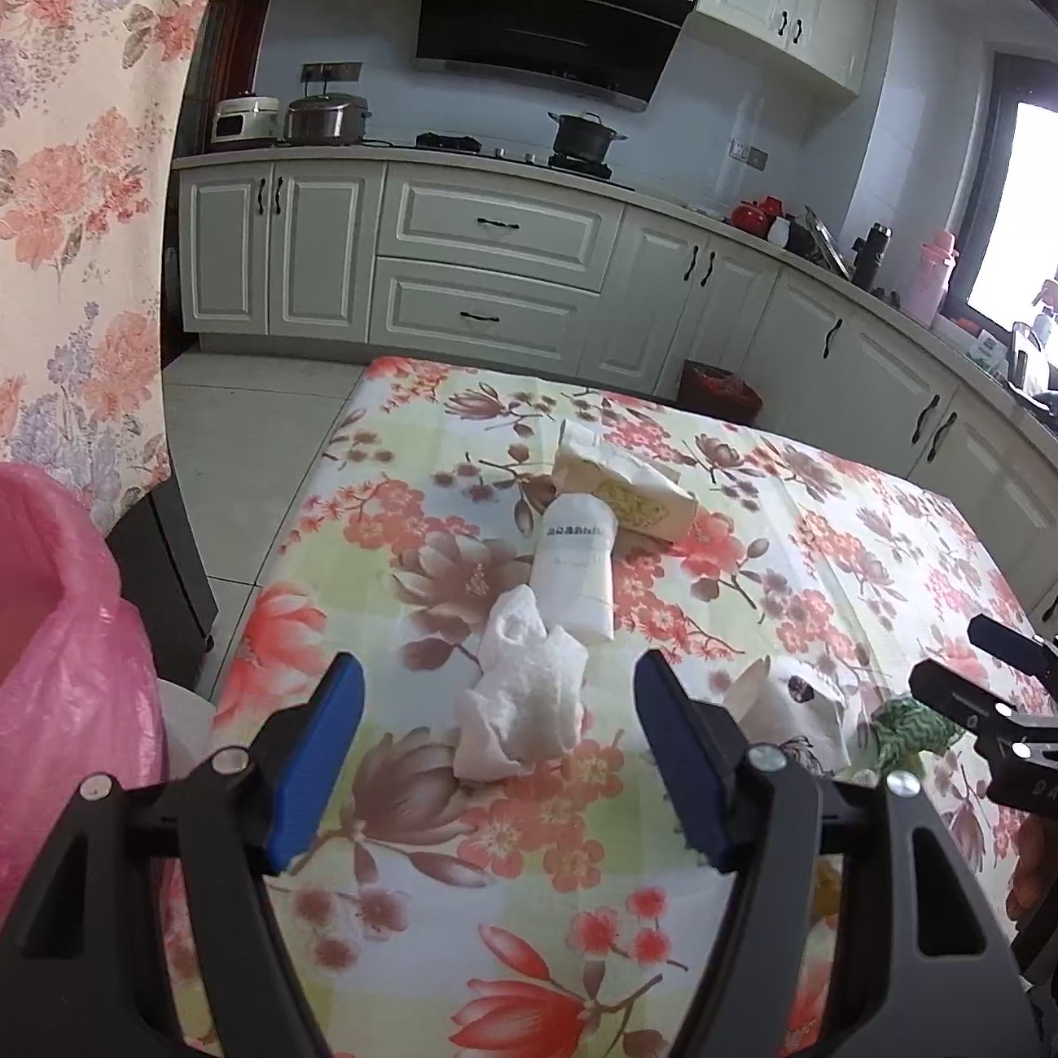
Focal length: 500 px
- Does the width of the crumpled tissue seen at 526,692 exceed 0.6 inches? (Y/N)
- Y.
- How far off is the crumpled tissue seen at 526,692 from whoever took this picture?
- About 6.8 inches.
